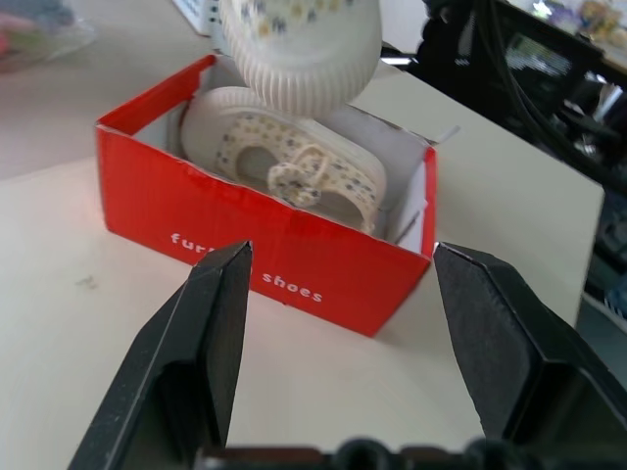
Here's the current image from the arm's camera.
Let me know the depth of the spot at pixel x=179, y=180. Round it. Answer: 20 centimetres.
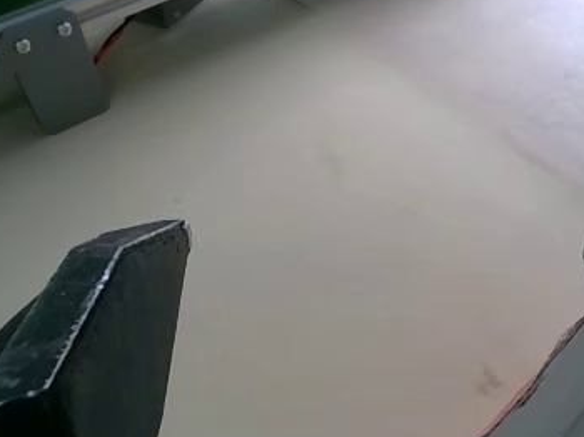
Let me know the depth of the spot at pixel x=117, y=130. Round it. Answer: 37 centimetres.
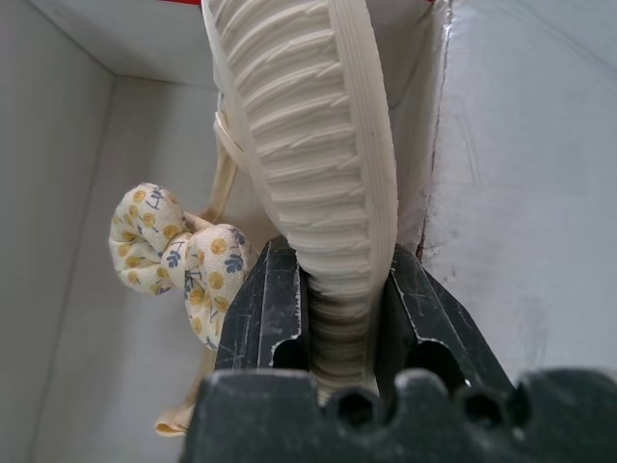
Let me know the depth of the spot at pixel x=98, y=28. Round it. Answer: 16 centimetres.
